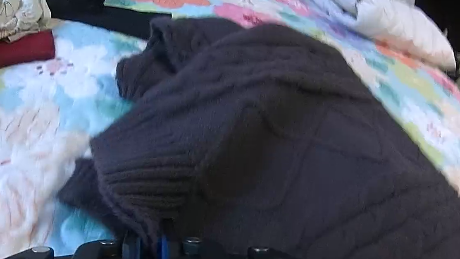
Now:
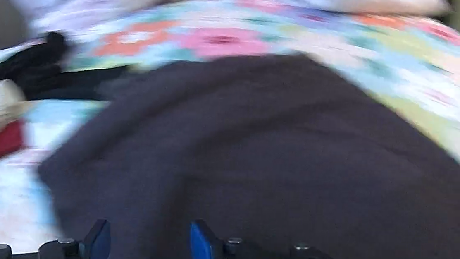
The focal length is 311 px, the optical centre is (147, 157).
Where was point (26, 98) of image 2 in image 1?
[51, 15]
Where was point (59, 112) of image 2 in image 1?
[88, 35]
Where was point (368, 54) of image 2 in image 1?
[380, 75]
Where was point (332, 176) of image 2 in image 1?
[356, 151]
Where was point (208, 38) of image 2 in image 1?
[242, 14]
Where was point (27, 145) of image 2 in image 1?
[53, 56]
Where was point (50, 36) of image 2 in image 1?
out of view
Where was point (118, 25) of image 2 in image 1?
out of view
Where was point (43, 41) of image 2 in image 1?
out of view
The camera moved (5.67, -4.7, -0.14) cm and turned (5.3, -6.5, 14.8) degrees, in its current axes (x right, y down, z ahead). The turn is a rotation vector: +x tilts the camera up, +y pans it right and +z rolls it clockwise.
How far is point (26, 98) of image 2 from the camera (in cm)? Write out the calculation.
Same point in image 1: (51, 15)
Lens distortion: too large to triangulate
Depth ≈ 47.7 cm
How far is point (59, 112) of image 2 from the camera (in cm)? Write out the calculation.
Same point in image 1: (88, 35)
Lens distortion: too large to triangulate
Depth ≈ 43.1 cm
